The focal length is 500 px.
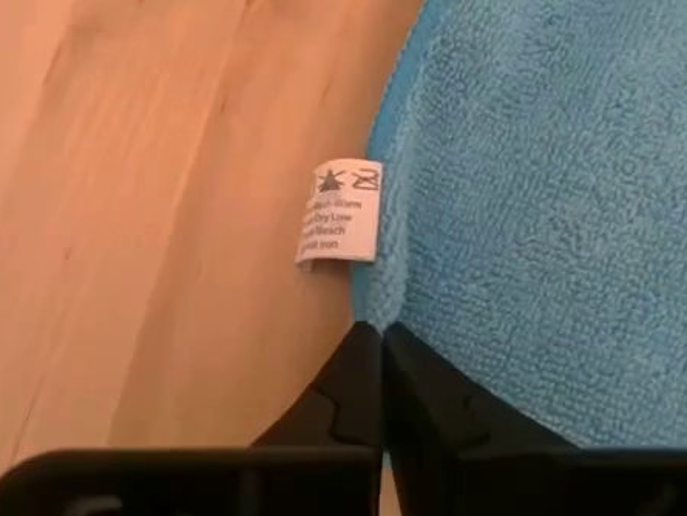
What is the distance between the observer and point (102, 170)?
0.12 meters

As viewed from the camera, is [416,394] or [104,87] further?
[104,87]

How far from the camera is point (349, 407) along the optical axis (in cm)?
6.8

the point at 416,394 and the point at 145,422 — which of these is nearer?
the point at 416,394

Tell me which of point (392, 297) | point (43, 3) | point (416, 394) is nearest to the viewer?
point (416, 394)

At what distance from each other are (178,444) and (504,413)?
0.255 feet

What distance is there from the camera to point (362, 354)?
0.287ft

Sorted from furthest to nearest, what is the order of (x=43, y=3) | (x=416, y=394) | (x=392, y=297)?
(x=43, y=3), (x=392, y=297), (x=416, y=394)

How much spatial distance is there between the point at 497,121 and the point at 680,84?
42mm

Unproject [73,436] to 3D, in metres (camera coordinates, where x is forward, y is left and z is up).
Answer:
(0.115, 0.063, -0.042)

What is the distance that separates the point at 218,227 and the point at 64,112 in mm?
52

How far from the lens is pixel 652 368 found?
0.11m

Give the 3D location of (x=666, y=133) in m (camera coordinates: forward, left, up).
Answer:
(0.113, -0.073, 0.028)

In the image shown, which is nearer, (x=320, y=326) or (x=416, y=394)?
(x=416, y=394)

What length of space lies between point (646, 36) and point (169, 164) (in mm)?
117

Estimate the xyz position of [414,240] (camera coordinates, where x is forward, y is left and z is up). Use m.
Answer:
(0.113, -0.016, 0.004)

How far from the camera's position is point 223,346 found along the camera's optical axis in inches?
4.52

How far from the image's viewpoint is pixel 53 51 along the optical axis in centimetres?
12.9

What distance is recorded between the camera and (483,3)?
118 millimetres

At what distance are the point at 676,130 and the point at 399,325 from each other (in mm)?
77

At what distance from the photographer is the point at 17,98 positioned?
0.419 feet

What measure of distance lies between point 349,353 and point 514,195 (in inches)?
2.15

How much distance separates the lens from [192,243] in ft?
0.39
